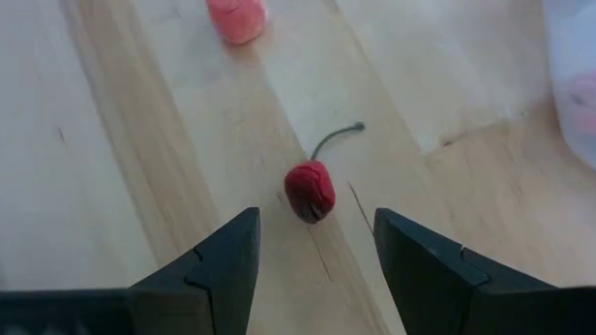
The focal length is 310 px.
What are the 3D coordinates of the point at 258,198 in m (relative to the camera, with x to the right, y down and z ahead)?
(-0.016, 0.013, 0.132)

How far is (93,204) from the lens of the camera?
0.435ft

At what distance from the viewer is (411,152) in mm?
135

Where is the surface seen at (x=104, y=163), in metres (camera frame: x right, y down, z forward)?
(-0.084, -0.002, 0.136)

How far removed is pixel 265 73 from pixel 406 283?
10.5cm

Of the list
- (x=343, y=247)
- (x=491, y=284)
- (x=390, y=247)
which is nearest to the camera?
(x=491, y=284)

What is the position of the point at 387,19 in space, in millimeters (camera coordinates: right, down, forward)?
(42, -70, 149)

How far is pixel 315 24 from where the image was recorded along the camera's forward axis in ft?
0.489

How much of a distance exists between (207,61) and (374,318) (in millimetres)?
131

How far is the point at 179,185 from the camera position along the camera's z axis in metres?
0.134

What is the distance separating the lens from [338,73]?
0.144m

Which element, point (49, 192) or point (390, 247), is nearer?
point (390, 247)

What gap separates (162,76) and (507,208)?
161mm

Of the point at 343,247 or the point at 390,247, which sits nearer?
the point at 390,247

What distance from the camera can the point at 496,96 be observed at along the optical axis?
140 mm

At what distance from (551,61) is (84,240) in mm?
220

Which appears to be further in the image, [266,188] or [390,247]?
[266,188]

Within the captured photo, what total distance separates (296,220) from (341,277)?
29 mm

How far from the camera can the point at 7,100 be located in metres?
0.143

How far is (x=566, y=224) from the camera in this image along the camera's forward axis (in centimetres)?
12.8

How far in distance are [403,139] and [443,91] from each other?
0.030 meters

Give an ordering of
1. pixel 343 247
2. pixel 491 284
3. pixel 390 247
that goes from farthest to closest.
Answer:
pixel 343 247 > pixel 390 247 > pixel 491 284

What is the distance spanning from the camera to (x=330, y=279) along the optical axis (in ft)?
0.411
